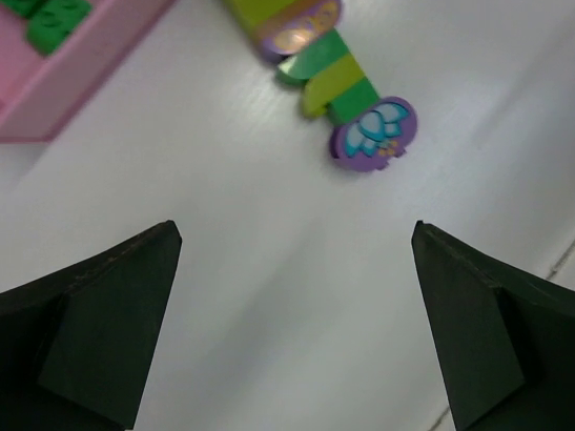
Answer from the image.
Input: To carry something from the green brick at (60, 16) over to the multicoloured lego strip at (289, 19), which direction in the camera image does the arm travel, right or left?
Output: Right
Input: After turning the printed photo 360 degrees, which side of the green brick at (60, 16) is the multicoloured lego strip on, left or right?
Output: Right
